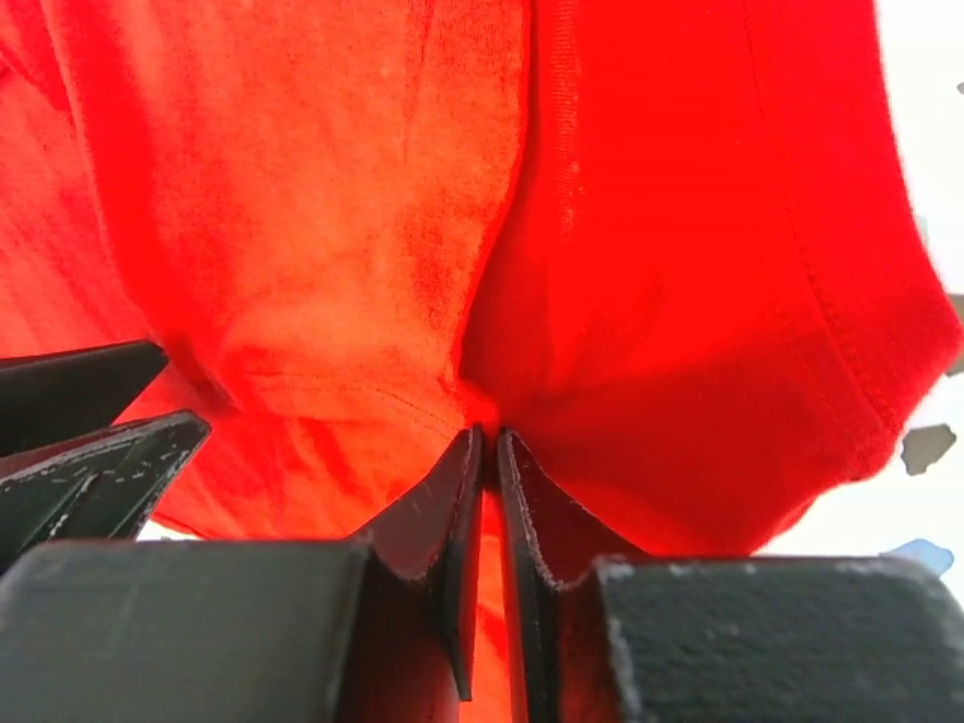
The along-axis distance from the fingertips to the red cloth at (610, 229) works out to 0.017 meters.
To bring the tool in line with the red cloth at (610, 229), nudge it right.
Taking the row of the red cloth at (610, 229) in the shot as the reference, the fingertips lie below it.
